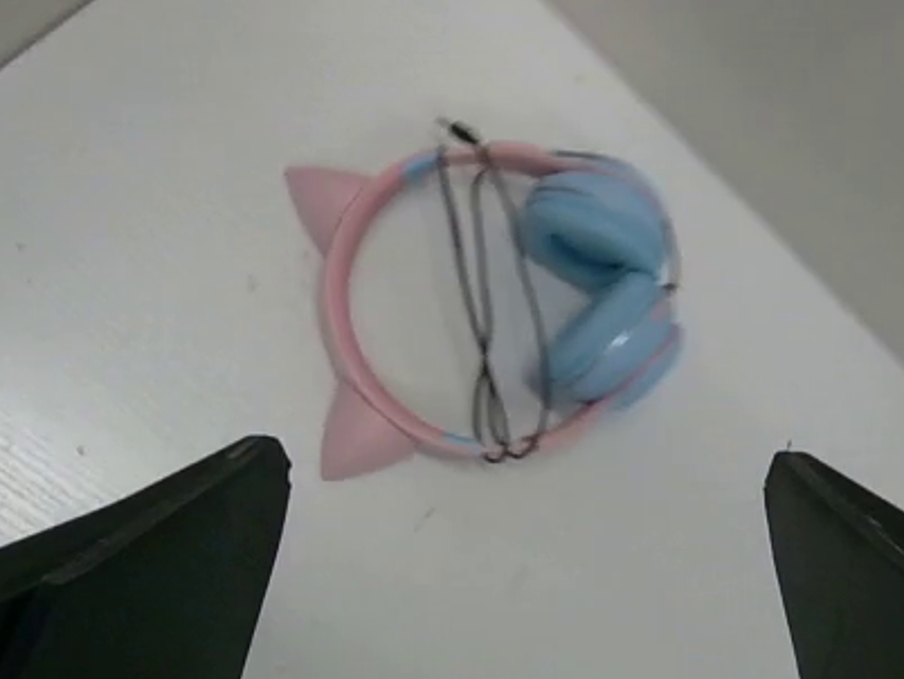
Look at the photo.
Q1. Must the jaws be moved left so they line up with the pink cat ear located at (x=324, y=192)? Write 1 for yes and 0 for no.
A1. 1

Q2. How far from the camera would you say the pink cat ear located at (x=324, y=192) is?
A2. 482 mm.

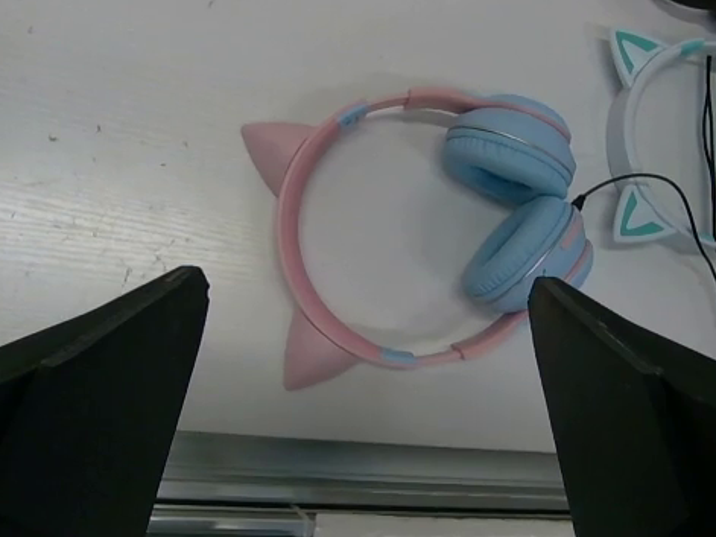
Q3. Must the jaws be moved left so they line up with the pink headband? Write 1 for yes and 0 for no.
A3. 1

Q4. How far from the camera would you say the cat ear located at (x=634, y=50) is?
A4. 463 mm.

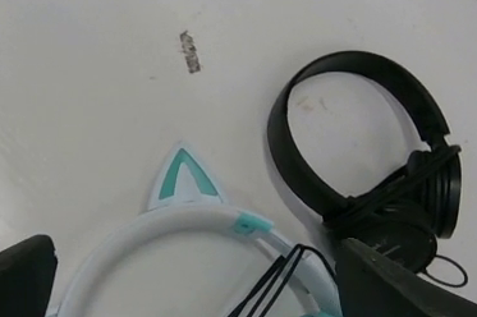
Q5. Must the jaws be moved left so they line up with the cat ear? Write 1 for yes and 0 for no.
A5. 1

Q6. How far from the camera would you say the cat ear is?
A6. 308 mm.

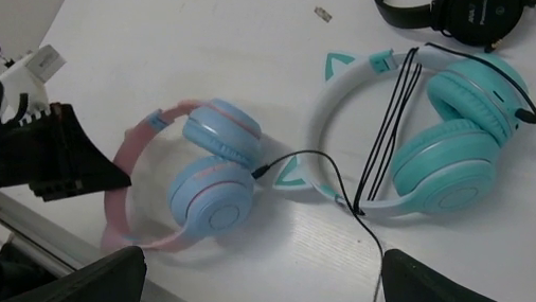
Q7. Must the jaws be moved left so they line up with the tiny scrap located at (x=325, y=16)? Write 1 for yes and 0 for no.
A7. 0

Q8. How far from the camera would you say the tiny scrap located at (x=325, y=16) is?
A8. 509 mm.

